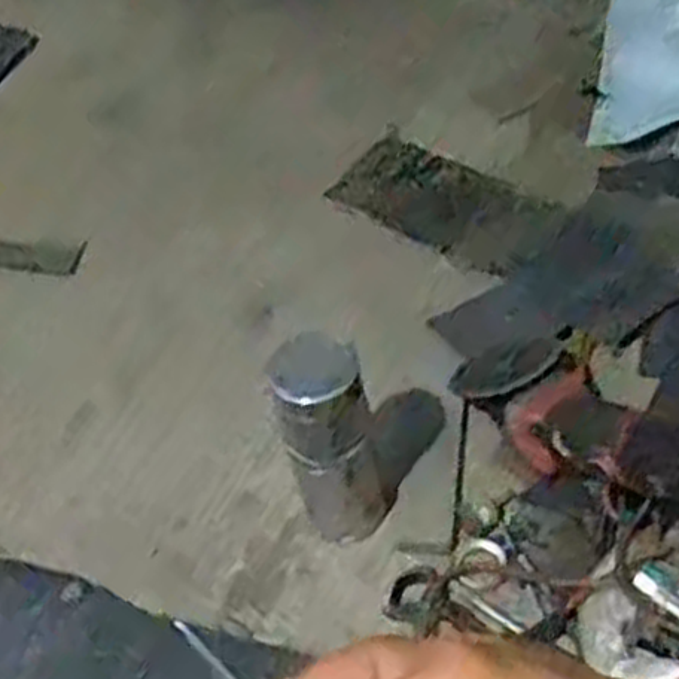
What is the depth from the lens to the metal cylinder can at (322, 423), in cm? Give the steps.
Edges: (302, 332), (357, 541)
True size across the view ≈ 16.3 cm
Size in pixels = √((357 − 302)² + (541 − 332)²) = 216 px
Focal length ≈ 1170 px
Distance = focal length × true size ÷ size in pixels = 1170 × 16.3 ÷ 216 = 88.3 cm
